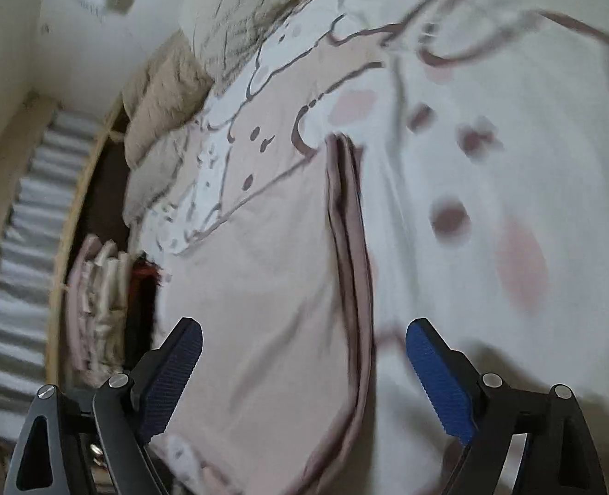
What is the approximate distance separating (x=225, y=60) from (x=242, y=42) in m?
0.06

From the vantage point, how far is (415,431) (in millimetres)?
123

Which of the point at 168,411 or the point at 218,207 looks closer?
the point at 168,411

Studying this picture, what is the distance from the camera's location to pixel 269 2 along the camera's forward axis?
0.42 metres

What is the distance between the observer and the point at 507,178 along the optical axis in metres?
0.12

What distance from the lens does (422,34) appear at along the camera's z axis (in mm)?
175

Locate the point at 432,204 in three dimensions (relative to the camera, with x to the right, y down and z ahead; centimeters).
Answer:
(7.5, -2.5, 15.4)

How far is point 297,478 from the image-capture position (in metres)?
0.17

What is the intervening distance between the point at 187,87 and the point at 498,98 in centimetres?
80.3

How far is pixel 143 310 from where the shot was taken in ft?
1.98

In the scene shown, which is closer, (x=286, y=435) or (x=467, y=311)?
(x=467, y=311)

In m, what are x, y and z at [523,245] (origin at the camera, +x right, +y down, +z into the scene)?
(0.104, 0.000, 0.107)

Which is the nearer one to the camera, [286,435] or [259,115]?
[286,435]

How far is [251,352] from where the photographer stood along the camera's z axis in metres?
0.26

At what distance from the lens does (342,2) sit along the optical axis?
0.934 feet

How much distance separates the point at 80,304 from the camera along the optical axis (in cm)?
48.0

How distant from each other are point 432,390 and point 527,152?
0.12 m

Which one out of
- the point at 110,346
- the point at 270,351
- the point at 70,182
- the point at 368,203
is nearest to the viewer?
the point at 368,203

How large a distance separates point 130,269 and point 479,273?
27.69 inches

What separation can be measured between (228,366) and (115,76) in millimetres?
1418

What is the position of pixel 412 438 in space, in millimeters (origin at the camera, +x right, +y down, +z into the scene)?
(59, 105, 123)

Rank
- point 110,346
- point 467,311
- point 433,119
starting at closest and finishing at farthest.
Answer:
point 467,311, point 433,119, point 110,346

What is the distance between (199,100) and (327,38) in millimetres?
577
